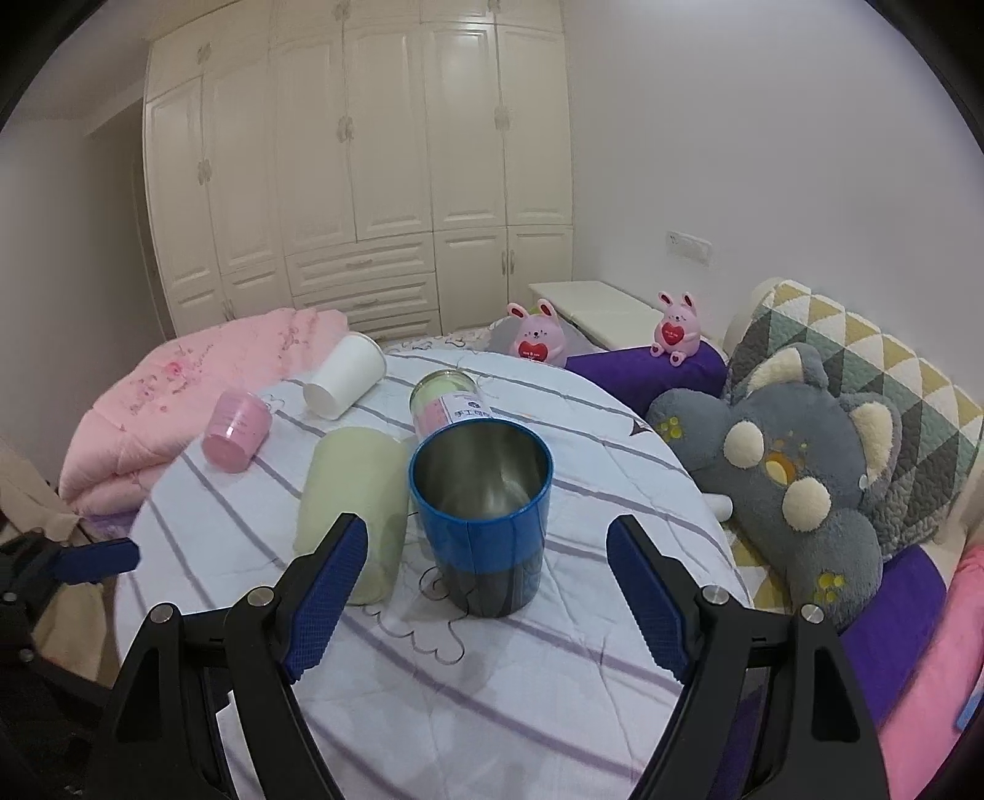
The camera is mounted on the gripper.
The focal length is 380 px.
What would you say the width of the blue cup @ (480,476) is? A rough figure will do. roughly 6 cm
What's the depth to the small pink cup @ (240,420)? A rough figure will do. roughly 32 cm
